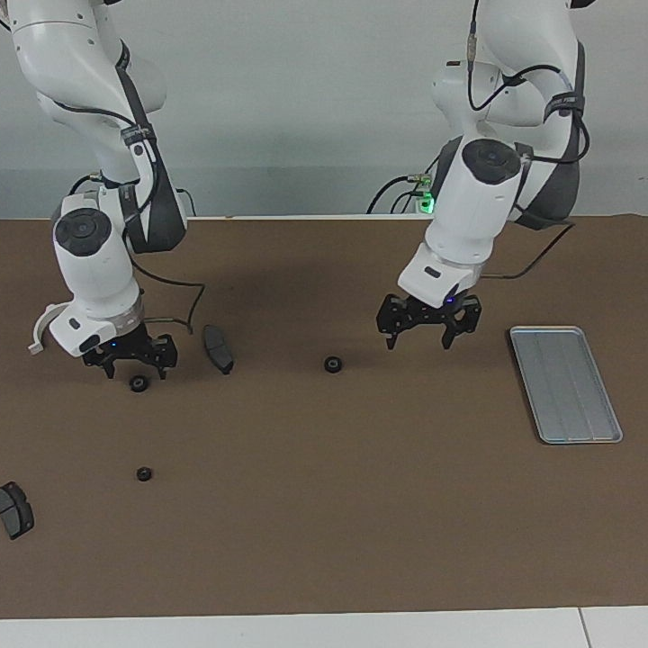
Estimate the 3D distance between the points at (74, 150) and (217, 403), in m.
1.243
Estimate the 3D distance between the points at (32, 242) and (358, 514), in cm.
88.4
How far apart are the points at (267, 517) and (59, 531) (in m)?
0.316
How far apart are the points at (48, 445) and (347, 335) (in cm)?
56.1
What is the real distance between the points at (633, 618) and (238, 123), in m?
1.586
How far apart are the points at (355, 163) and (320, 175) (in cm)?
13.0
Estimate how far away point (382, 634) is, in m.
0.770
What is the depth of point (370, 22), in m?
1.513
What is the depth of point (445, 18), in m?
1.494
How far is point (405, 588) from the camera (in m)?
0.803
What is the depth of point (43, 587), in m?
0.792
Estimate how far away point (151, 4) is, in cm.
145.6
